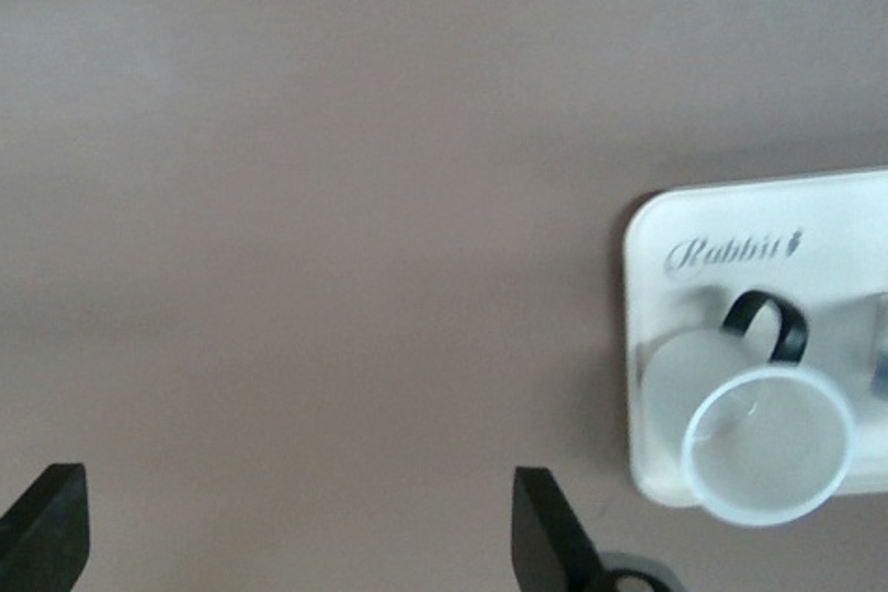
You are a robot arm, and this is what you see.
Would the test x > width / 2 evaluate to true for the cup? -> yes
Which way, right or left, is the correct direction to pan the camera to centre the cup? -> right
